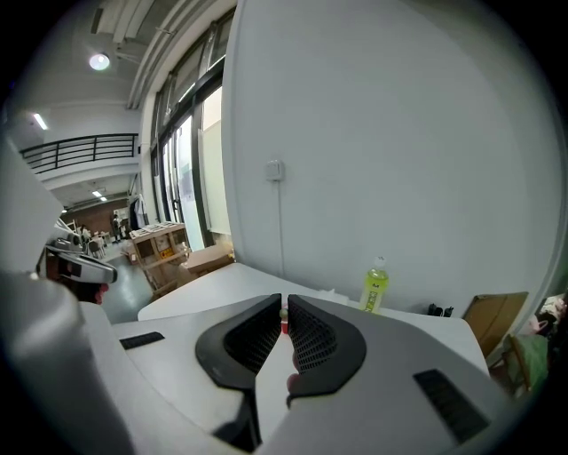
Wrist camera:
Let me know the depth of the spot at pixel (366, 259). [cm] 49.7 centimetres
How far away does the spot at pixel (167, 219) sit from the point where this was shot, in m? 2.401 metres
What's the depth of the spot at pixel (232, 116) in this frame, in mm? 636 millimetres
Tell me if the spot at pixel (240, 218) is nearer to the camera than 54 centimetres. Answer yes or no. No
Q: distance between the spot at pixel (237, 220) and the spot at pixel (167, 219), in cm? 281.3 centimetres
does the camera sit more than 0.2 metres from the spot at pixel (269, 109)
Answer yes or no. Yes
